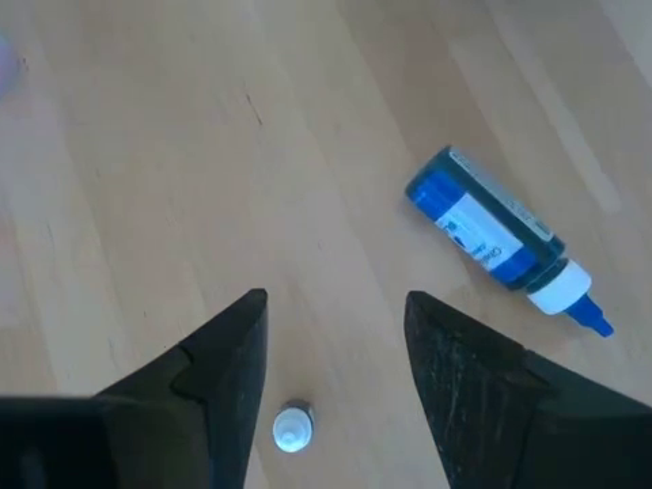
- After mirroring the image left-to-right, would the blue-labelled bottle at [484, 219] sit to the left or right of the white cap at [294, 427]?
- Left
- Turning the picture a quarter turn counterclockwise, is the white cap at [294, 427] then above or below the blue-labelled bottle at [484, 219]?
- Below
